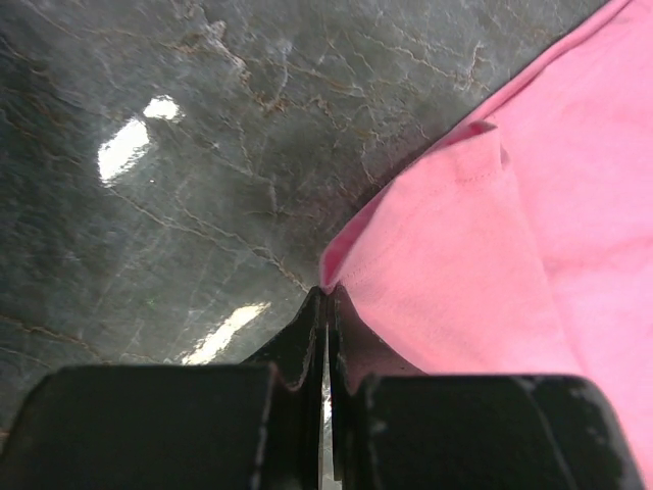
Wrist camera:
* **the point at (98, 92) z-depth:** 0.138 metres
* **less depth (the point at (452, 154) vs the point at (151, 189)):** the point at (151, 189)
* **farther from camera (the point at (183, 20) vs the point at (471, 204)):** the point at (471, 204)
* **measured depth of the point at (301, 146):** 0.165 metres
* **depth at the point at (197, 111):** 0.150 metres
